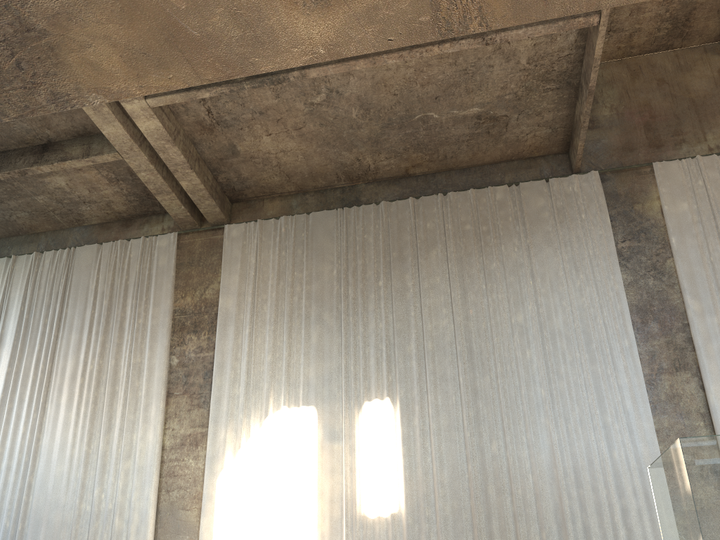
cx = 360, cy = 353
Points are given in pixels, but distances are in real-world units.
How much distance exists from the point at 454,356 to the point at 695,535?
42.1 m

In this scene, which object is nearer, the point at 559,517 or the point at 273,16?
the point at 273,16

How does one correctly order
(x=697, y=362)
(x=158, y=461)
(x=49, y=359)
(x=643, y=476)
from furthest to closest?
1. (x=49, y=359)
2. (x=158, y=461)
3. (x=697, y=362)
4. (x=643, y=476)

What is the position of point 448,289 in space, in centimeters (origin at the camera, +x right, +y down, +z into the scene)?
(166, -121, 1164)

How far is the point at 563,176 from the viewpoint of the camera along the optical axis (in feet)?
39.7

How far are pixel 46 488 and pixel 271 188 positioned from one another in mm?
7481

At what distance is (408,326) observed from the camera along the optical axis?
11515 millimetres

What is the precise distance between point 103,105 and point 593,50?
7962mm

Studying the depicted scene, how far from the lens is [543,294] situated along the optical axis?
11.2 meters

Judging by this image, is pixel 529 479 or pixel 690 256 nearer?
pixel 529 479

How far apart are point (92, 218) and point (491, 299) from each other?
917 centimetres

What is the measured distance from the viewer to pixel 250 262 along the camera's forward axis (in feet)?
41.8

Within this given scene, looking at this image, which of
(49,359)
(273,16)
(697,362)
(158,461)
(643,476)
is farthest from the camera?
(49,359)

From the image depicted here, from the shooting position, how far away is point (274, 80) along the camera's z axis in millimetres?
9897

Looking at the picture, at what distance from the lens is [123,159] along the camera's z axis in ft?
40.4

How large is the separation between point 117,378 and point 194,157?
4.62 meters

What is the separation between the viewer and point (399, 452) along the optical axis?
35.0 feet

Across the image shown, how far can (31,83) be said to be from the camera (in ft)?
12.0

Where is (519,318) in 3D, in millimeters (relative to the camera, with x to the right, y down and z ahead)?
(2864, -624, 11112)

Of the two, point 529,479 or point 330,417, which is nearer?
point 529,479

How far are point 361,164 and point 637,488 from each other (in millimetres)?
7923

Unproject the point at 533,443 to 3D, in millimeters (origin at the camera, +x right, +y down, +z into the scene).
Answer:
(2861, 1481, 10198)

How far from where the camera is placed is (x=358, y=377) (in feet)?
37.2
